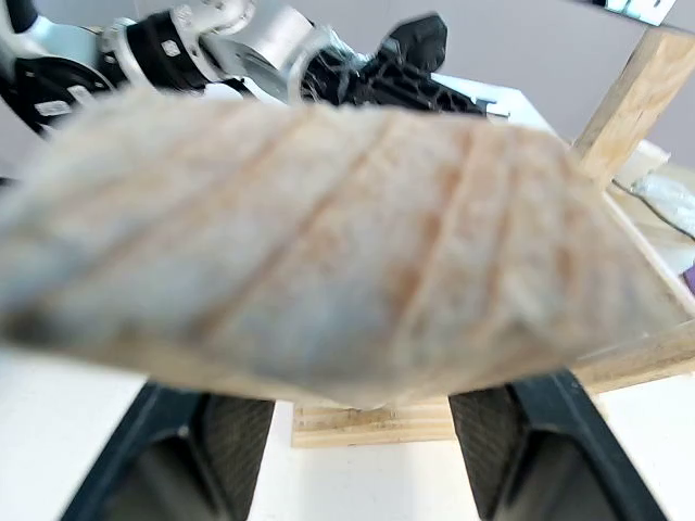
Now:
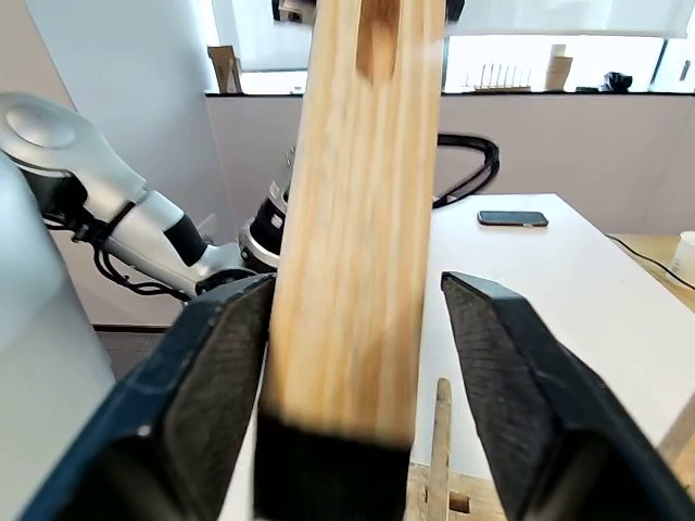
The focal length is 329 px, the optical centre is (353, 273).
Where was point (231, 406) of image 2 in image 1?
on the gripper
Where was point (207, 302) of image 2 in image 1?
on the gripper
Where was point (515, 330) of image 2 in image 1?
on the gripper
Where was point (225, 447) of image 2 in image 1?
on the gripper
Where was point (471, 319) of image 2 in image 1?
on the gripper
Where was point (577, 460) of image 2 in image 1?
on the gripper
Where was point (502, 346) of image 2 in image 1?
on the gripper
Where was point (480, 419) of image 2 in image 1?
on the gripper
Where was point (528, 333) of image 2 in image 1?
on the gripper
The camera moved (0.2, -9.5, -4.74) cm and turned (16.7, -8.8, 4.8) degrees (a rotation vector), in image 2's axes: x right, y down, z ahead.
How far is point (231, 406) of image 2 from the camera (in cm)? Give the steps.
In image 1: it moves with the camera, so can't triangulate
Depth by eye: about 6.9 cm
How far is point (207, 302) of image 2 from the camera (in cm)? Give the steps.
In image 1: it moves with the camera, so can't triangulate
Depth by eye: about 6.9 cm
